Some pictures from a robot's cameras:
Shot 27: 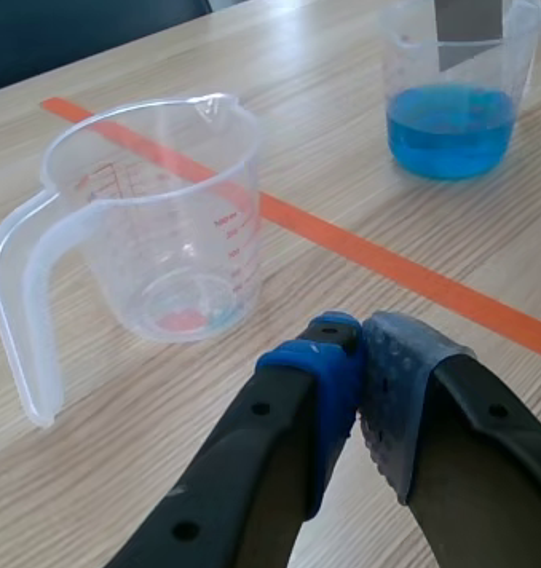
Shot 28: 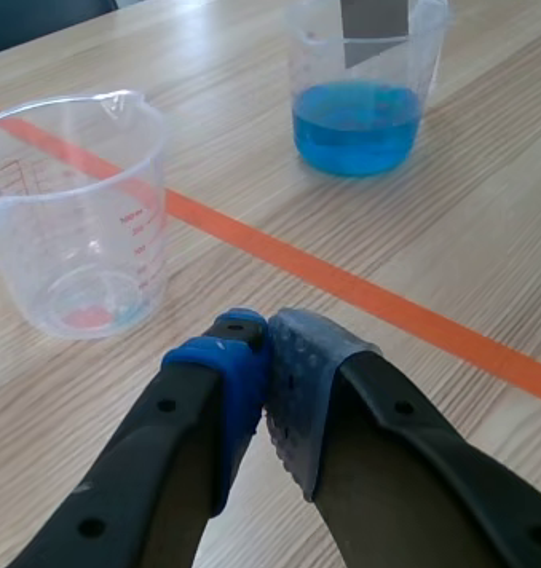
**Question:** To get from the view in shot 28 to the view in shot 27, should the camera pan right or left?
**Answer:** left

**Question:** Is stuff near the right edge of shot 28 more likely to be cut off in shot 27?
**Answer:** yes

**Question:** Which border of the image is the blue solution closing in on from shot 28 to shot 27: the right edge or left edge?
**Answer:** right edge

